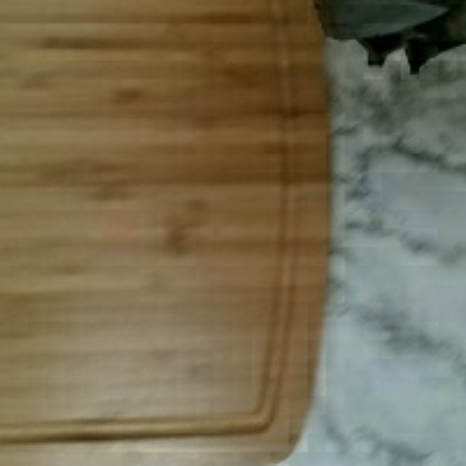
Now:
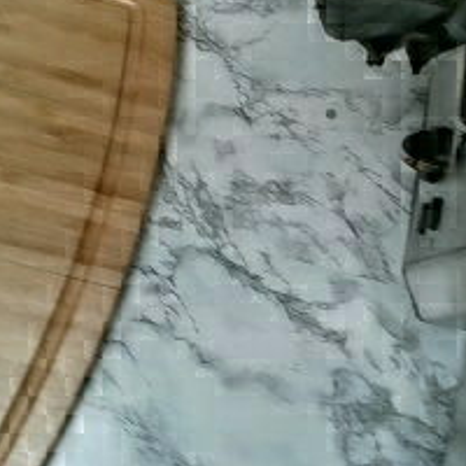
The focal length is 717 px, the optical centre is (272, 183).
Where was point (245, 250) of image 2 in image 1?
[422, 136]
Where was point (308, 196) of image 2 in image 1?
[464, 70]
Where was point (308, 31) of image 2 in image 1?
out of view
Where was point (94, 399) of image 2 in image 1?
[332, 308]
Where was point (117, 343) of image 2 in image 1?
[336, 252]
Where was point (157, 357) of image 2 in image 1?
[376, 254]
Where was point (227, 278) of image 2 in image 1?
[413, 166]
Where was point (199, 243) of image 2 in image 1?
[378, 142]
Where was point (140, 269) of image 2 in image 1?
[336, 178]
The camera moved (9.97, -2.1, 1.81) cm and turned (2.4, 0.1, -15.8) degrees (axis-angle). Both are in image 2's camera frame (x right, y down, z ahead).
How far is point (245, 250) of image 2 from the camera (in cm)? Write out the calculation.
Match in image 1: (422, 136)
Lens distortion: small
Without the rotation = (422, 136) rotated by (-2.4, -0.1, 15.8) degrees = (424, 208)
Parallax in x = 424 - 245 = 179 px
Pixels from centre = 424 - 272 = 152 px
Depth = (focal length * move right - pixels from centre * move ahead) / parallax = (717 * 9.97 - 152 * 1.81) / 179 = (7148.49 - 275.12) / 179 = 6873.37 / 179 = 38.4 cm
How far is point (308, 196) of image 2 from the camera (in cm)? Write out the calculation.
Match in image 1: (464, 70)
Lens distortion: small
Without the rotation = (464, 70) rotated by (-2.4, -0.1, 15.8) degrees = (481, 156)
Parallax in x = 481 - 308 = 173 px
Pixels from centre = 481 - 272 = 209 px
Depth = (focal length * move right - pixels from centre * move ahead) / parallax = (717 * 9.97 - 209 * 1.81) / 173 = (7148.49 - 378.29) / 173 = 6770.2 / 173 = 39.1 cm
